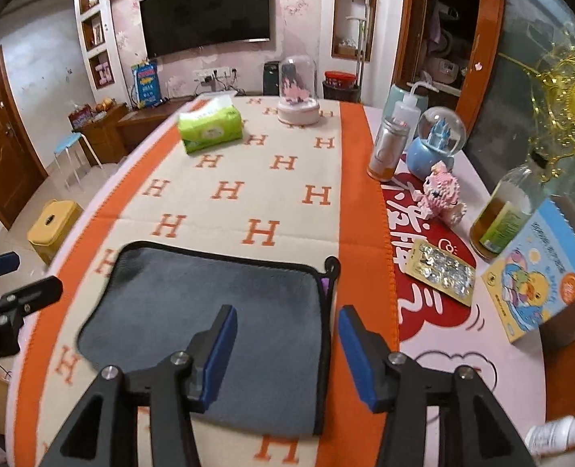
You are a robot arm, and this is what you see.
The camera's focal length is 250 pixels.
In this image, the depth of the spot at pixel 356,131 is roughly 55.3 centimetres.
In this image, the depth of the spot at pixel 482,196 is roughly 42.6 centimetres.
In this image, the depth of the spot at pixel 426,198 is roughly 37.1 centimetres.
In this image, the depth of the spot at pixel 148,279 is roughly 28.7 centimetres.
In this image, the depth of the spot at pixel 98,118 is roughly 153.4 centimetres.
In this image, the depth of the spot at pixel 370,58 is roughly 137.9 centimetres.
